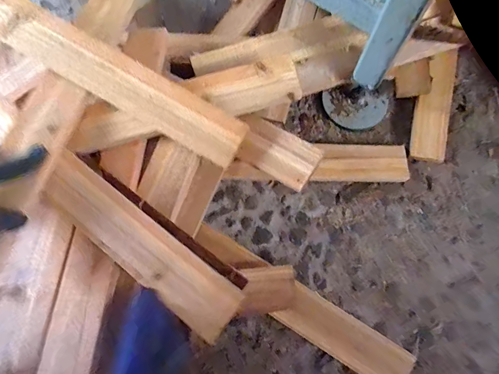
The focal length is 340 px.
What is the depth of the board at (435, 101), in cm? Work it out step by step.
Edge pixels: (440, 53), (426, 160)
Real size ≈ 18.1 cm
Size in the image = sqrt((440 - 426)^2 + (160 - 53)^2) = 108 px
Distance from the camera = focal length * real size / size in the image = 340 * 18.1 / 108 = 57.0 cm
